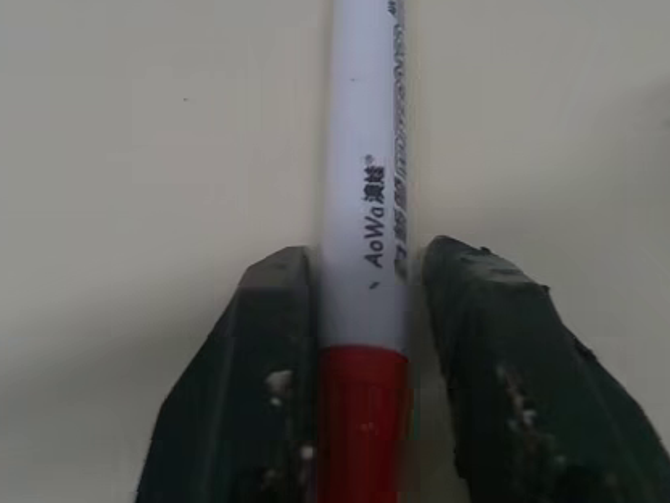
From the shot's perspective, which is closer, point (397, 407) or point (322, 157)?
point (397, 407)

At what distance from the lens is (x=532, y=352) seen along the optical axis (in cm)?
6.9

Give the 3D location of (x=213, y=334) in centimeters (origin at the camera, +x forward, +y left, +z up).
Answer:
(7.5, 1.4, -1.0)

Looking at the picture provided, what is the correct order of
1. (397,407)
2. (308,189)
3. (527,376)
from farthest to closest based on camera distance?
1. (308,189)
2. (397,407)
3. (527,376)

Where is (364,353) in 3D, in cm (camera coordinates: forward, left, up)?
(9.0, -0.4, -1.4)

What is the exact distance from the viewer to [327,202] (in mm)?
104

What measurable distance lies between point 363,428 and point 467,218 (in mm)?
45

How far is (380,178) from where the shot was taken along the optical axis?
102 mm

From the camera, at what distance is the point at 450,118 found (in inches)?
4.89

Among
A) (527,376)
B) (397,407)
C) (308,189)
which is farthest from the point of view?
(308,189)

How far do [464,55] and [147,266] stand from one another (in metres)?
0.078

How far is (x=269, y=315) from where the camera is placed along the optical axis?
0.251 ft

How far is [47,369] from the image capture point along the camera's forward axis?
0.324ft

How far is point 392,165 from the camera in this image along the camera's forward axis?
0.104 metres

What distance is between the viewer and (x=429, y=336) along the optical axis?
0.104 metres

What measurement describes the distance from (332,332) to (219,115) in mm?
54

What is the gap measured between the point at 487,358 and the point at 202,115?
7.8cm

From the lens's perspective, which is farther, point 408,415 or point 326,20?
point 326,20

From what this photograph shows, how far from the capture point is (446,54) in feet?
0.434

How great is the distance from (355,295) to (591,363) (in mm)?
35

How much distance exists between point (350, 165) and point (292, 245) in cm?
1.8

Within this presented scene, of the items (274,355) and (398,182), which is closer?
(274,355)

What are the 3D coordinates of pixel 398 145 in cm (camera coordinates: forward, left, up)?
(10.7, -1.1, 1.8)
